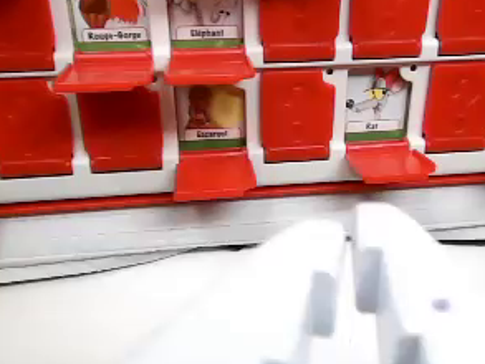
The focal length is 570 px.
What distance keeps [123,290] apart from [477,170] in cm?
15.1

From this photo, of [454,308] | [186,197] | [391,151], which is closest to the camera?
[454,308]

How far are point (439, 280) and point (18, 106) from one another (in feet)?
0.549

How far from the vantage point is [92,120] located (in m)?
0.208

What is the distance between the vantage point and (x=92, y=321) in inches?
9.03

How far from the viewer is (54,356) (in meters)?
0.225

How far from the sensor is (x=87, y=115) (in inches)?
8.16

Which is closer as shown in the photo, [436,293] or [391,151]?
[436,293]

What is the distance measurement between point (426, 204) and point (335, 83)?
66 millimetres

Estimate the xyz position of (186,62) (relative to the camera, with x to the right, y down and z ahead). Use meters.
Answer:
(-0.019, -0.040, 0.191)

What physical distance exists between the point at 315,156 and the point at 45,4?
0.108m

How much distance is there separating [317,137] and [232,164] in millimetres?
34

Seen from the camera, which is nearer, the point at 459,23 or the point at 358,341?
the point at 459,23

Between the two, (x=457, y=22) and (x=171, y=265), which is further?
(x=171, y=265)

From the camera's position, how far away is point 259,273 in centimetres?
8.5

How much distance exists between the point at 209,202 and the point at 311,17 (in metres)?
0.082

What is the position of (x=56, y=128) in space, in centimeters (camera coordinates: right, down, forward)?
(-6.6, -1.9, 20.9)

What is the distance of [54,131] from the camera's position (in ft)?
0.687

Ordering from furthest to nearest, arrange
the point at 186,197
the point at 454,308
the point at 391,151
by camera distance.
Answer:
the point at 391,151 → the point at 186,197 → the point at 454,308

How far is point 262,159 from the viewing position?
21.9 cm

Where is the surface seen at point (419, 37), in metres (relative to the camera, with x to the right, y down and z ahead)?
(0.064, -0.052, 0.201)

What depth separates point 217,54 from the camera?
0.657 ft

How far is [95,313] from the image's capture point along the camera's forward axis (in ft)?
0.756
